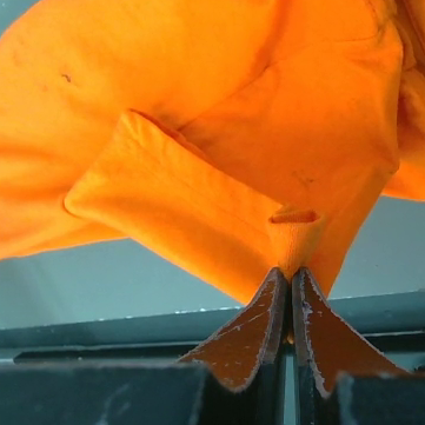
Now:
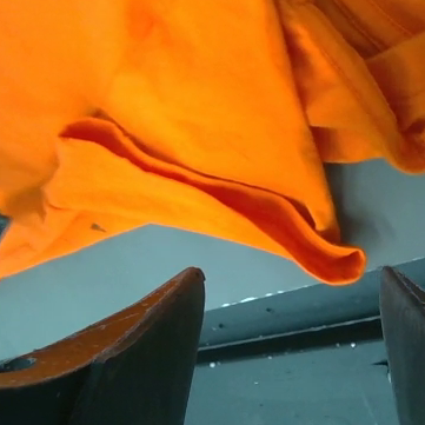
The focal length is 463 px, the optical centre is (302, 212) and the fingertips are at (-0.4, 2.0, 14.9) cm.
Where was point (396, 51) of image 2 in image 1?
out of view
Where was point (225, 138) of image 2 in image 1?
[302, 169]
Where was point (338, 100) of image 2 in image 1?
out of view
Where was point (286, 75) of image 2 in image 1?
[392, 127]
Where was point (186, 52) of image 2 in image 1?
[294, 95]
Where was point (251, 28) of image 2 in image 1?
[374, 87]
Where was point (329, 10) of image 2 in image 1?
out of view
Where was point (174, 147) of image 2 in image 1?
[249, 170]
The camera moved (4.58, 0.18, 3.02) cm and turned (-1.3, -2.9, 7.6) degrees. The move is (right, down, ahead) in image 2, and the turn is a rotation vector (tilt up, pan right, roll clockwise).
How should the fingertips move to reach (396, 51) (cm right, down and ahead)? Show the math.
Match in image 1: out of view, so can't triangulate
Depth ≈ 15.1 cm
Right of the camera = (x − centre x) × depth ÷ focal length = (396 − 302) × 15.1 ÷ 463 = 3.1 cm
Down from the camera = (y − centre y) × depth ÷ focal length = (51 − 212) × 15.1 ÷ 463 = -5.3 cm
Offset = (right, down, depth) − fingertips = (3.1, -5.3, 15.1) − (-0.4, 2.0, 14.9) = (3.5, -7.3, 0.2) cm
Is that point where the fingertips would close? no
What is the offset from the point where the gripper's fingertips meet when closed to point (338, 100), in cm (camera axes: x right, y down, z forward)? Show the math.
Match in image 1: out of view, so can't triangulate
Depth ≈ 15.1 cm
Right of the camera = (x − centre x) × depth ÷ focal length = (338 − 302) × 15.1 ÷ 463 = 1.2 cm
Down from the camera = (y − centre y) × depth ÷ focal length = (100 − 212) × 15.1 ÷ 463 = -3.7 cm
Offset = (right, down, depth) − fingertips = (1.2, -3.7, 15.1) − (-0.4, 2.0, 14.9) = (1.6, -5.7, 0.2) cm
Is that point where the fingertips would close? no
